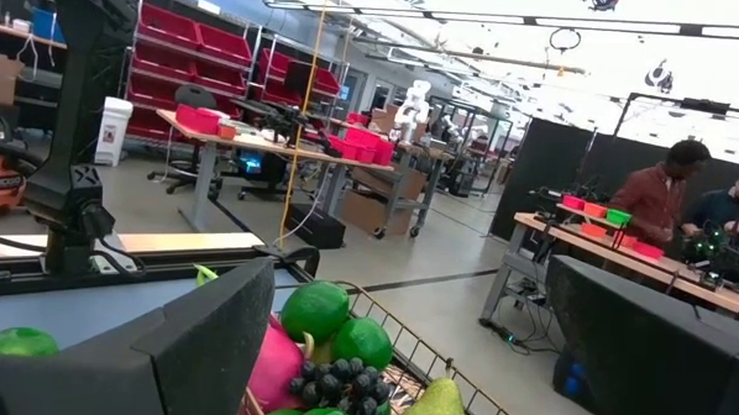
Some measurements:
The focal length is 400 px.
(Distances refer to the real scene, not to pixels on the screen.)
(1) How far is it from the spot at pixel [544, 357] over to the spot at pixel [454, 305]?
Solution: 2 feet
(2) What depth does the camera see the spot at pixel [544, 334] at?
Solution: 9 feet
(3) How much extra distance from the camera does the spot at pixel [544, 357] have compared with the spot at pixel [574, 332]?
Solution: 8 feet
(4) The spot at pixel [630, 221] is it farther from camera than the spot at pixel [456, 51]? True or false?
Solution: false
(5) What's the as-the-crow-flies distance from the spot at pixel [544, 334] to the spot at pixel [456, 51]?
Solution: 11 feet
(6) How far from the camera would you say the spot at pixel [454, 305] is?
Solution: 9 feet
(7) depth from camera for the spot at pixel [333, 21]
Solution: 15 feet
